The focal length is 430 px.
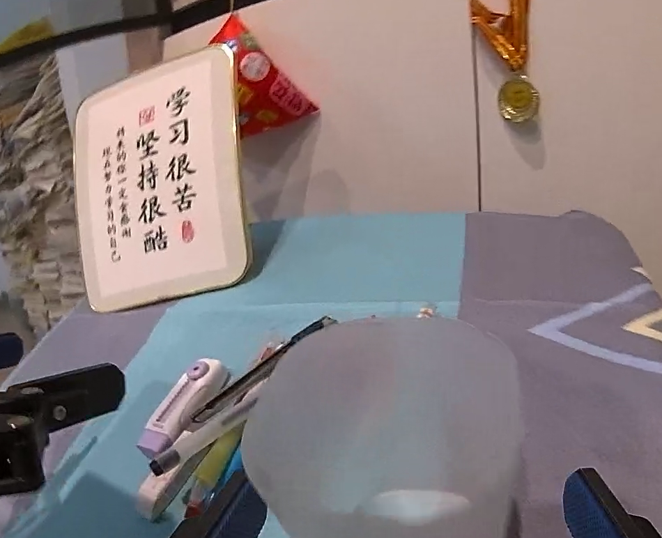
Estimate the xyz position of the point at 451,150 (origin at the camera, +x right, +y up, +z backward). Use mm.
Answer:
(163, 173, -584)

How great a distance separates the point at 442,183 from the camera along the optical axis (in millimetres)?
611

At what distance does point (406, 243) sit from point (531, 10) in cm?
37.1

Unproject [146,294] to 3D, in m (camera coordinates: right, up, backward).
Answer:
(-0.180, -0.017, -0.393)

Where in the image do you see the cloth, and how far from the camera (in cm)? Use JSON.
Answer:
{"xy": [560, 368], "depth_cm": 21.7}

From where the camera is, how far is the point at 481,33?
48.5 centimetres

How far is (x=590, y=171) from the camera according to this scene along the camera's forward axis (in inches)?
20.06

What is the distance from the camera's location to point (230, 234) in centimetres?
38.2

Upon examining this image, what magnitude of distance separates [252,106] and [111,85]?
8.73 inches

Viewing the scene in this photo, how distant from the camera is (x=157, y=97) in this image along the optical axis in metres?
0.387

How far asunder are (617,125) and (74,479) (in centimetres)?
67.8

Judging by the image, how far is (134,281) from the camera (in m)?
0.395

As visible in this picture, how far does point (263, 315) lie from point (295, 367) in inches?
8.84

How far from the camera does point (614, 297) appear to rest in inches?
10.35

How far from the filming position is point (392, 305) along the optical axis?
0.307 meters

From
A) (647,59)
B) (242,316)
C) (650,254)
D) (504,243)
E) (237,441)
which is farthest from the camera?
(650,254)

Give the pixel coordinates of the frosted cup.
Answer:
(386,472)

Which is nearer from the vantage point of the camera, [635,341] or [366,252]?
[635,341]

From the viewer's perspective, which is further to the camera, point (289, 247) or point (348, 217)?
point (348, 217)
